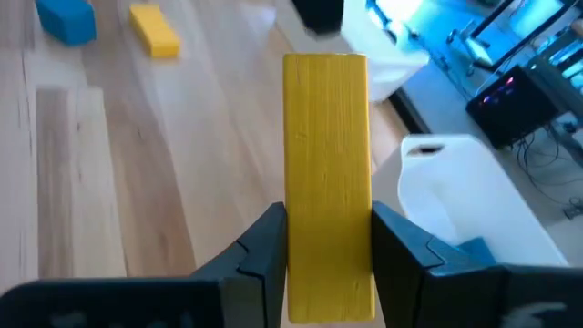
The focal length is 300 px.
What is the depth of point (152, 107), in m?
0.269
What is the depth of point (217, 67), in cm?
33.2
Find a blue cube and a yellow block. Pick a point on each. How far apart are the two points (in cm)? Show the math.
Blue cube: at (67, 15), depth ~ 24.7 cm
Yellow block: at (329, 201), depth ~ 10.5 cm
Offset in the image plane ~ 24.9 cm
Depth offset = 24.7 - 10.5 = 14.2 cm
Distance = sqrt(offset in the image plane**2 + depth offset**2) = sqrt(24.9**2 + 14.2**2) = 28.7 cm
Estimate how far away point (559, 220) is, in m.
2.253
